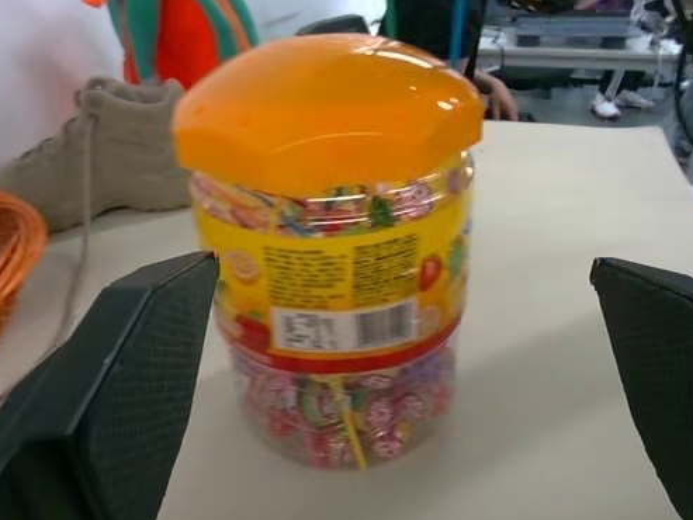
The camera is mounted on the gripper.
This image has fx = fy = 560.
<question>Depth to the jar near (x=331, y=250), please. Answer in inches.</question>
<answer>8.8</answer>
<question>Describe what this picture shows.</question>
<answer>A clear plastic jar of wrapped candies with an orange lid and a yellow label stands on a pale table between two dark gripper fingers, with a tan shoe and a coil of orange cord to the left.</answer>
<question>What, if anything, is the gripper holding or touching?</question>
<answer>The gripper isn't holding or touching anything.</answer>
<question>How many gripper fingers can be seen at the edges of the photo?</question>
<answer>Two gripper fingers can be seen.</answer>
<question>Need depth of the surface at (x=652, y=277) from the camera. Answer in inches.</question>
<answer>3.3</answer>
